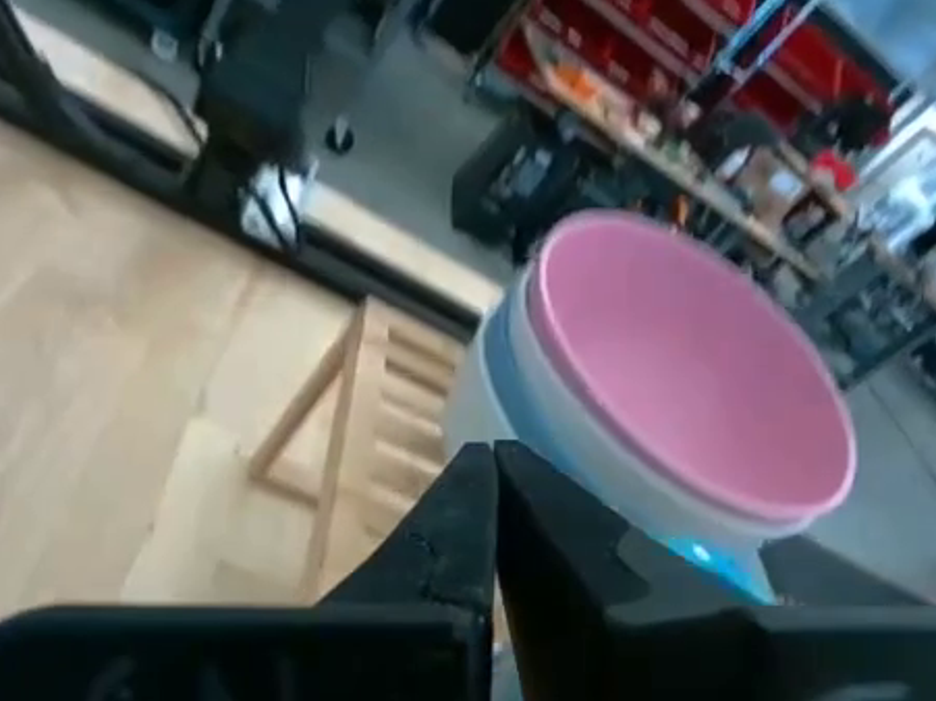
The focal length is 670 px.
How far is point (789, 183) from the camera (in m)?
3.185
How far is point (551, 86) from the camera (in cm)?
271.0
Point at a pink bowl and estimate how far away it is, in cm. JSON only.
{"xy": [690, 393], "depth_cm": 32.1}
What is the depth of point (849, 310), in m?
3.858
